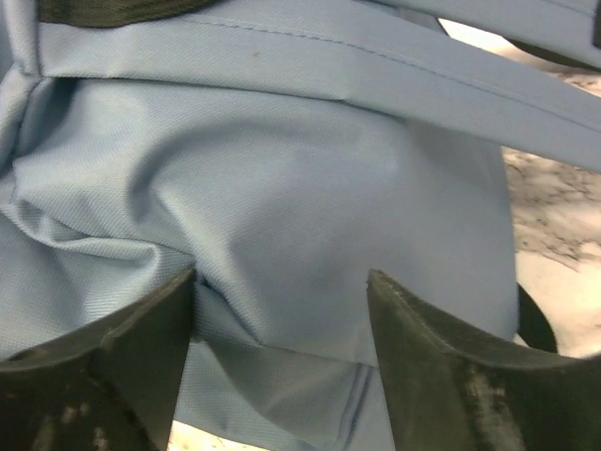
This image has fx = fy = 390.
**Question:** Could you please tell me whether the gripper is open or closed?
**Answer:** The gripper is open, with a clear gap between its two fingers.

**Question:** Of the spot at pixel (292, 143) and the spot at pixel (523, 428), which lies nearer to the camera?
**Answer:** spot at pixel (523, 428)

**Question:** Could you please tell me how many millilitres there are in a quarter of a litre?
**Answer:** There are 250 millilitres in a quarter of a litre.

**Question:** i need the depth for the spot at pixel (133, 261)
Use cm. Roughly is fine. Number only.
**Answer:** 14

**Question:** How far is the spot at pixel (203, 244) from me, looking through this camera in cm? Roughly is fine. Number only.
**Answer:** 13

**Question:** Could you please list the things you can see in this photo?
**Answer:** I can see grey-blue fabric with seams and straps, a pale mottled surface with brown markings, some black parts, and two dark gripper fingers.

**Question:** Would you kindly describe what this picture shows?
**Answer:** It is a close-up view of two dark gripper fingers over a grey-blue fabric item with folds, stitched seams and a strap-like band, lying on a pale surface with brown markings.

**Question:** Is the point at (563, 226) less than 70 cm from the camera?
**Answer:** yes

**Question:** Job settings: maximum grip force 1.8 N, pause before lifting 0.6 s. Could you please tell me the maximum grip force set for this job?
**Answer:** The maximum grip force is set to 1.8 N.

